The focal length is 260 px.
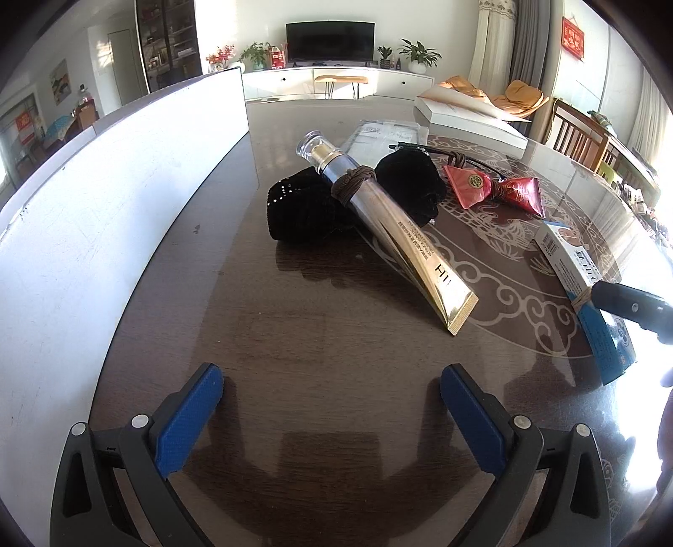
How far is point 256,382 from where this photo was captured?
120 millimetres

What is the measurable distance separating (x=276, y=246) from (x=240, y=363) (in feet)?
0.28

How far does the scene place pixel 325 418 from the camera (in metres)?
0.11

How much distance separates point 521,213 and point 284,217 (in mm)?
234

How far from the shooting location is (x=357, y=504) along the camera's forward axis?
86 mm

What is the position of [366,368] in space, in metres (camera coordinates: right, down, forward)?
(0.019, 0.038, 0.124)

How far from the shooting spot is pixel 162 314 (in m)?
0.14

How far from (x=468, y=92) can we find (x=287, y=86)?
1871 millimetres

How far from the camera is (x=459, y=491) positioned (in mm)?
84

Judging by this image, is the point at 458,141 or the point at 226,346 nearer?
the point at 226,346

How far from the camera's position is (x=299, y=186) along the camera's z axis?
15.5 centimetres

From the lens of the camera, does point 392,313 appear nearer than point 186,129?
Yes

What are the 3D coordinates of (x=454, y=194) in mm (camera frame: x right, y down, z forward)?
(120, -95, 215)

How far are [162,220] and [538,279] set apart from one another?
0.31m

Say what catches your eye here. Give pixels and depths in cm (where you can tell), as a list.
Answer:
- box (589, 290)
- pouch (303, 211): 15.0 cm
- tube (391, 236): 13.8 cm
- sachet (496, 192): 19.8 cm
- board (105, 202)

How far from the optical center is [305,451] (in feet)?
0.33

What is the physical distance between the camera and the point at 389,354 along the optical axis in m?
0.13

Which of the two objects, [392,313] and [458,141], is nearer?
[392,313]
